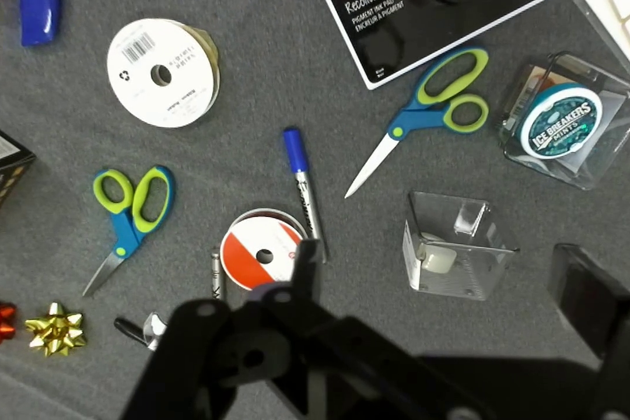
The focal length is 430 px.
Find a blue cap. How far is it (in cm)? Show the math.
Pixel: (292, 136)
Endpoints: (290, 127), (300, 171)
Size in the image = √((300 - 290)² + (171 - 127)²) = 45 px
Actual size ≈ 4.7 cm
Depth = focal length × actual size / size in the image = 430 × 4.7 / 45 = 44.9 cm
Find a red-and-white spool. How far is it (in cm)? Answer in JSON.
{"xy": [266, 232], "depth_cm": 47.7}
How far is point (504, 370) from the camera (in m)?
0.09
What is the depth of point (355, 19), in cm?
40.0
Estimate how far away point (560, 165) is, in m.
0.44
